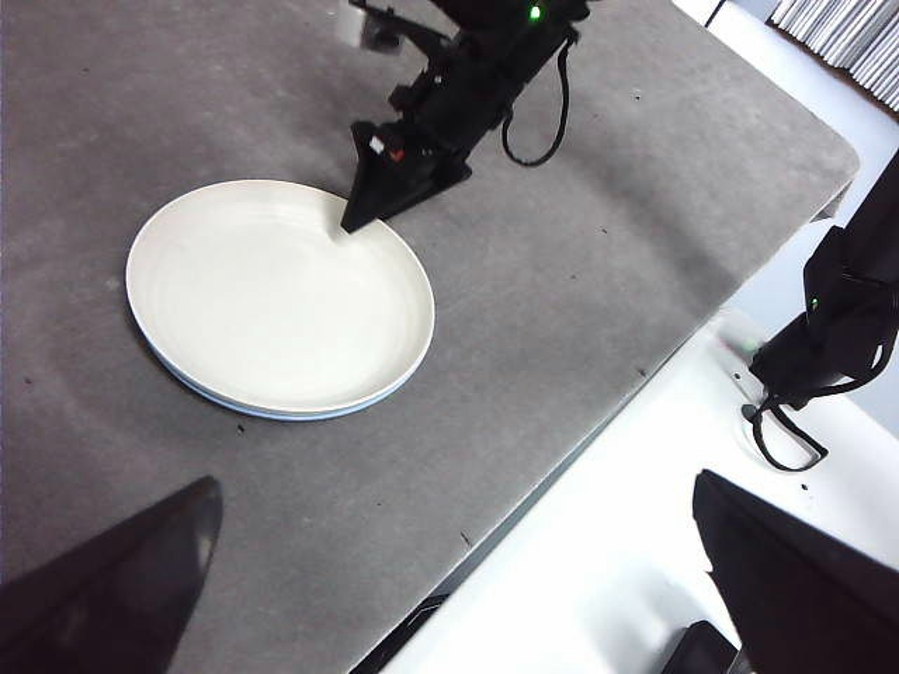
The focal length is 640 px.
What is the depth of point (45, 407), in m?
0.375
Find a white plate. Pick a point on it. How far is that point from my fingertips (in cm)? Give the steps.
Where the fingertips would meet: at (465, 490), depth ≈ 12.3 cm
White plate: at (283, 315), depth ≈ 45.9 cm
Forward = object depth − fingertip depth = 45.9 − 12.3 = 33.6 cm
Right of the fingertips ≈ -12.8 cm
Down from the fingertips ≈ -4.6 cm
Straight-line distance = √(forward² + right² + down²) = √(33.6² + (-12.8)² + (-4.6)²) = 36.2 cm
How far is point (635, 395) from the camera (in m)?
0.525
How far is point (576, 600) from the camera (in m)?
0.409
